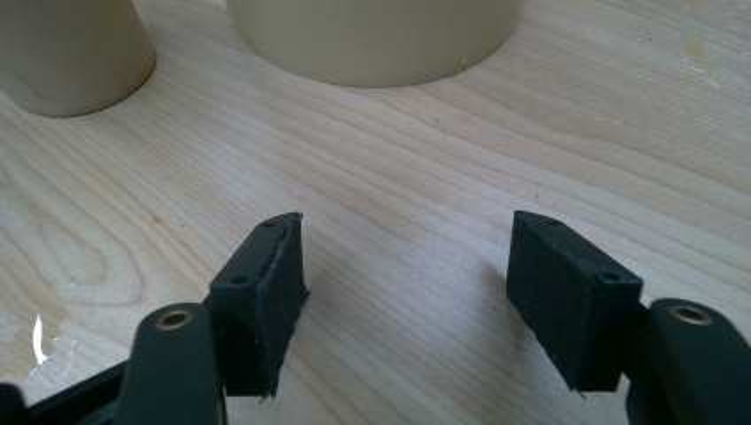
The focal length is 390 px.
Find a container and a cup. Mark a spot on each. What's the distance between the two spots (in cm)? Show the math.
Container: pixel (372, 41), depth ≈ 13.4 cm
Cup: pixel (68, 54), depth ≈ 12.3 cm
Offset across the image ≈ 9.9 cm
Depth offset = 13.4 − 12.3 = 1.1 cm
Total distance = √(offset across the image² + depth offset²) = √(9.9² + 1.1²) = 10.0 cm
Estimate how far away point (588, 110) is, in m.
0.143
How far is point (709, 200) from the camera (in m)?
0.122
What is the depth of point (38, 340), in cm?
9.9
